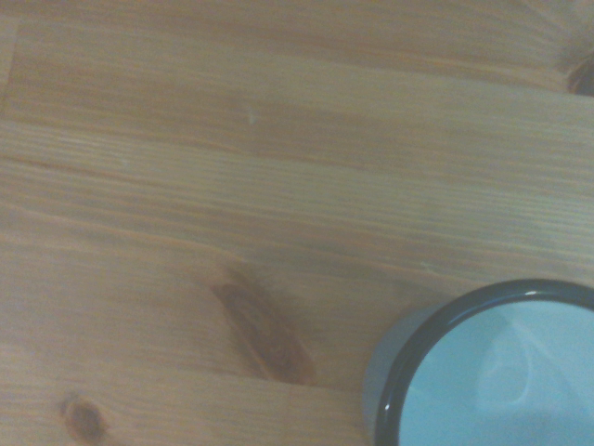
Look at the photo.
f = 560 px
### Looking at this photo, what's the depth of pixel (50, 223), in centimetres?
Approximately 23.6 centimetres.

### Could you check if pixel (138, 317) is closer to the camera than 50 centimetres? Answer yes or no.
Yes.

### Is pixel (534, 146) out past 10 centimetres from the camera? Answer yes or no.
Yes.

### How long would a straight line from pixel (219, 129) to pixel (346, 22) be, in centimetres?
Approximately 7.3 centimetres.

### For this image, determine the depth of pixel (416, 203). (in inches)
Approximately 9.3 inches.

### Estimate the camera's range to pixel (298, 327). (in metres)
Approximately 0.230 metres.

